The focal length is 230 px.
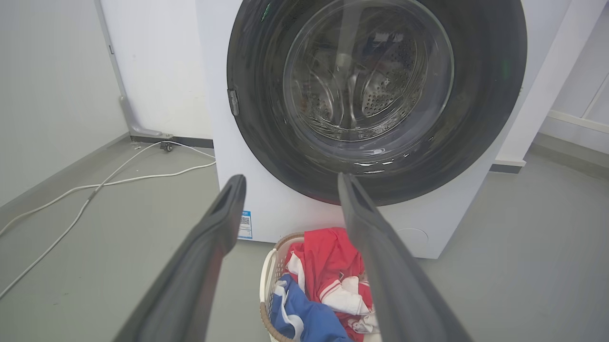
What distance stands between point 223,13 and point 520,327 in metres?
0.935

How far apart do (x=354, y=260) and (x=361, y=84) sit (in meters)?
0.391

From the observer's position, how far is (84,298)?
540 millimetres

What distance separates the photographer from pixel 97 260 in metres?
0.631

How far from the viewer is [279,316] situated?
421 millimetres

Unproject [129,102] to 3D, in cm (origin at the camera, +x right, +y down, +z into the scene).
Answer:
(-82.7, -30.2, 110.6)

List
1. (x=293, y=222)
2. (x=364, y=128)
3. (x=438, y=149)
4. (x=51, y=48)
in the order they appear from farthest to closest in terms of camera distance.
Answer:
(x=51, y=48), (x=293, y=222), (x=364, y=128), (x=438, y=149)

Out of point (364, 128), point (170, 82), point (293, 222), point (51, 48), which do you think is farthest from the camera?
point (170, 82)

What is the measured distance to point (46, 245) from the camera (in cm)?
65.7

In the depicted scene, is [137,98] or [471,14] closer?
[471,14]

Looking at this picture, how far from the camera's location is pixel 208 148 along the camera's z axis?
1193mm

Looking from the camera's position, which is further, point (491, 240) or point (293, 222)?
point (491, 240)

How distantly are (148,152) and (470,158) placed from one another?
1283mm

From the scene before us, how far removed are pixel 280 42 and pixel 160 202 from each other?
0.744 m

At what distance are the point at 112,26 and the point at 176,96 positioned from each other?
364 mm

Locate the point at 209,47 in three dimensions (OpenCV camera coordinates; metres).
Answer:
(-0.165, -0.210, 0.413)

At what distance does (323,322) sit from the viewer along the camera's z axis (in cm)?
42.5

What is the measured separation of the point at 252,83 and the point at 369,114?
10.01 inches

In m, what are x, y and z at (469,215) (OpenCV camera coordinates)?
(0.628, 0.190, 0.858)

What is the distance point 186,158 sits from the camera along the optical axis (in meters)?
1.112

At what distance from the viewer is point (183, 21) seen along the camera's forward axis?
90.5 centimetres

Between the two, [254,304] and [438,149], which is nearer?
[438,149]

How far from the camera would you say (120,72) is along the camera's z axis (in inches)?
40.79
